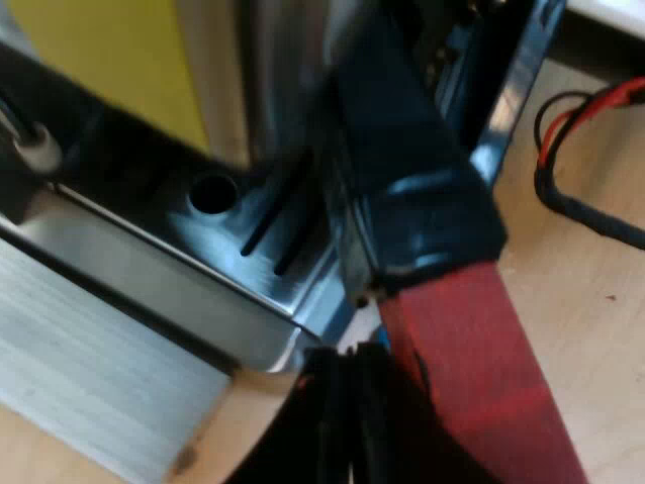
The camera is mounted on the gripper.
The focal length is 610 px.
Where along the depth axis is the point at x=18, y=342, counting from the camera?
23.1 cm.

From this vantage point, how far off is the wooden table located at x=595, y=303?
31.4 cm.

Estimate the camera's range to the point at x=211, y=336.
23.8 cm.

